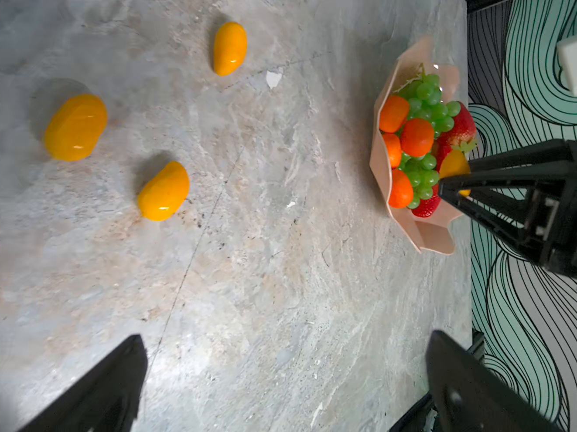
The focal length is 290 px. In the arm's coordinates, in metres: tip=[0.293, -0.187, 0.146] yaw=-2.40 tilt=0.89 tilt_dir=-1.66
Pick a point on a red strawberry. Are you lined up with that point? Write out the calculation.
Red strawberry: pixel (461, 136)
Spot straight below the gripper: (150, 270)
Gap right in the image ≈ 0.345 m
Gap up in the image ≈ 0.119 m
Image right, in the arm's axes = (cos(yaw), sin(yaw)) = (cos(-2.40), sin(-2.40)) = (-0.737, -0.675)
Image up, in the arm's axes = (-sin(yaw), cos(yaw)) = (0.675, -0.737)
Move = gap right × image right + gap up × image up = 0.345 × (-0.737, -0.675) + 0.119 × (0.675, -0.737) = (-0.174, -0.321) m
Target = tip + move = (0.293, -0.187) + (-0.174, -0.321) = (0.119, -0.508) m
Length of the move = √((-0.174)² + (-0.321)²) = 0.365 m
Lined up (within 0.02 m)? 0.365 ≥ 0.02, so no
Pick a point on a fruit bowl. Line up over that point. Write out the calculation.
Fruit bowl: pixel (429, 234)
Spot straight below the gripper: (150, 270)
Gap right in the image ≈ 0.300 m
Gap up in the image ≈ 0.005 m
Image right, in the arm's axes = (cos(yaw), sin(yaw)) = (cos(-2.40), sin(-2.40)) = (-0.737, -0.675)
Image up, in the arm's axes = (-sin(yaw), cos(yaw)) = (0.675, -0.737)
Move = gap right × image right + gap up × image up = 0.300 × (-0.737, -0.675) + 0.005 × (0.675, -0.737) = (-0.218, -0.206) m
Target = tip + move = (0.293, -0.187) + (-0.218, -0.206) = (0.075, -0.393) m
Length of the move = √((-0.218)² + (-0.206)²) = 0.300 m
Lined up already (within 0.02 m)? 0.300 ≥ 0.02, so no
